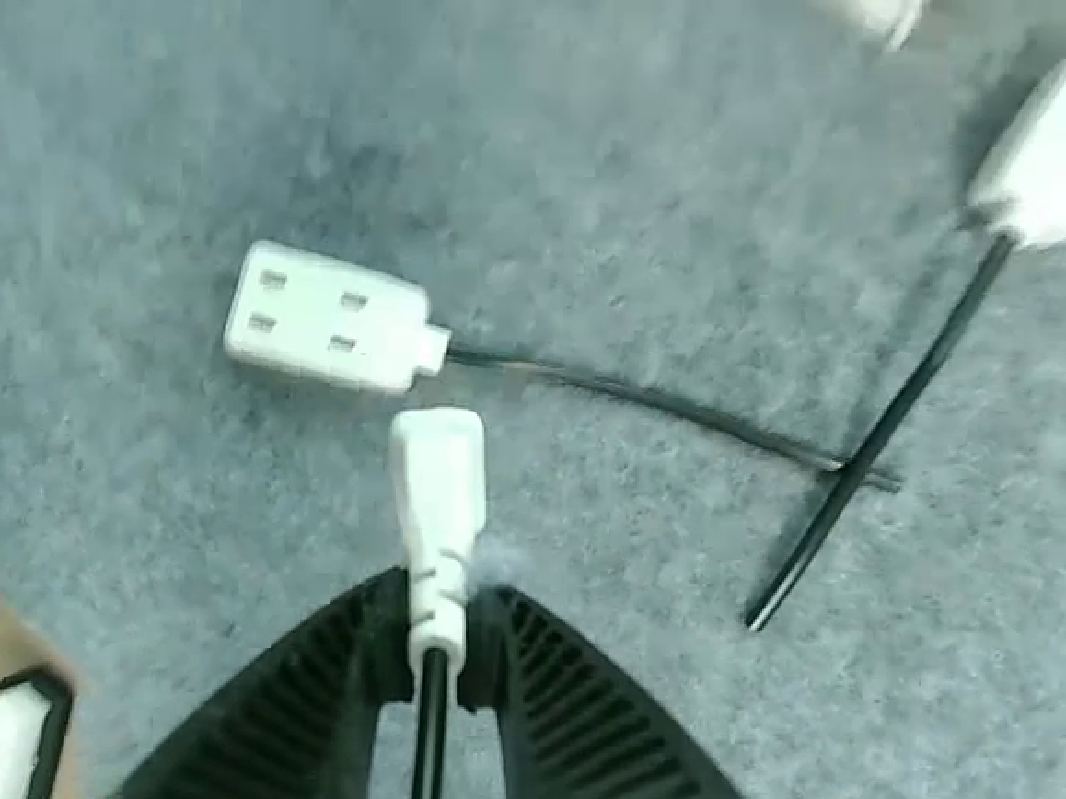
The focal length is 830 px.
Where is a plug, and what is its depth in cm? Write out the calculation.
Pixel: (319, 317)
Edges: (235, 296), (444, 350)
Size in pixels = sqrt((444 - 235)^2 + (350 - 296)^2) = 216 px
Real size ≈ 5.6 cm
Depth = focal length * real size / size in pixels = 830 * 5.6 / 216 = 21.5 cm
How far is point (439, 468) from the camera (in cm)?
12.7
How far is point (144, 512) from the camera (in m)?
0.23
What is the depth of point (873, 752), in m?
0.23
